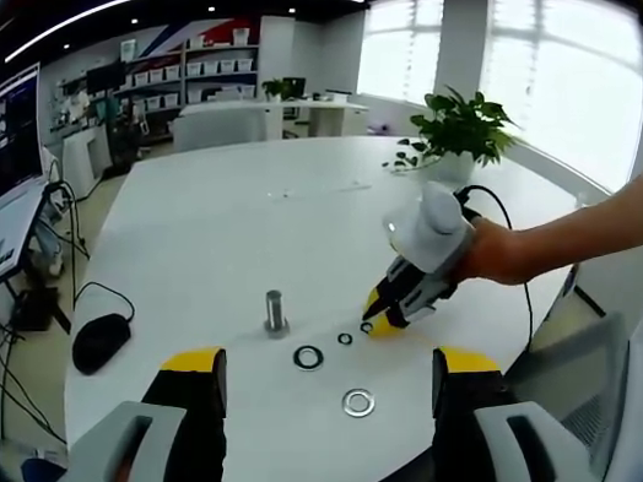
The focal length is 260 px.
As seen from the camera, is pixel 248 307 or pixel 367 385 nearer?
pixel 367 385

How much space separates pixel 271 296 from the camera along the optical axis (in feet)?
0.939

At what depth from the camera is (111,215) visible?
526 mm

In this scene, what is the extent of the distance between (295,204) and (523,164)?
2515 mm

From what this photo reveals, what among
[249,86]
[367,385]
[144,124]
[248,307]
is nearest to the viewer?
[367,385]

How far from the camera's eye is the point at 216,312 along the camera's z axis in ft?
1.106

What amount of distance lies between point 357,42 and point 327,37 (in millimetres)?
1153

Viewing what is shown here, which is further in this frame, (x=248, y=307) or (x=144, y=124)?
(x=144, y=124)

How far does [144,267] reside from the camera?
390 millimetres

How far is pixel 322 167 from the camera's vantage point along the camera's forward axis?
33.37 inches

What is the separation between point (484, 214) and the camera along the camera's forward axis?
0.673 metres

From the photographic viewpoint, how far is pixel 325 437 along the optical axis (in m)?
0.212

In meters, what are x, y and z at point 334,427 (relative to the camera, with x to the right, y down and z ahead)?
(0.013, 0.196, 0.222)

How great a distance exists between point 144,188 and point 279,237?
525mm

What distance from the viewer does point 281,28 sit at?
3783mm

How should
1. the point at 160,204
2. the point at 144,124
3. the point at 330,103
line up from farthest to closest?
1. the point at 144,124
2. the point at 330,103
3. the point at 160,204

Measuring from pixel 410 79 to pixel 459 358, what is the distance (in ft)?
12.590

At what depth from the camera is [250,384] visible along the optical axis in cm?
25.6

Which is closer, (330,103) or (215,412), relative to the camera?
(215,412)

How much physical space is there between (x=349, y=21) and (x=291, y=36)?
1.179 meters

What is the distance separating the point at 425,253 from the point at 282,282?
9.38 inches

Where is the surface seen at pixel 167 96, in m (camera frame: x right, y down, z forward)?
(-2.767, -2.578, 3.526)

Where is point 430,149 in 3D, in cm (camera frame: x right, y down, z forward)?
(39.6, -33.6, 85.0)
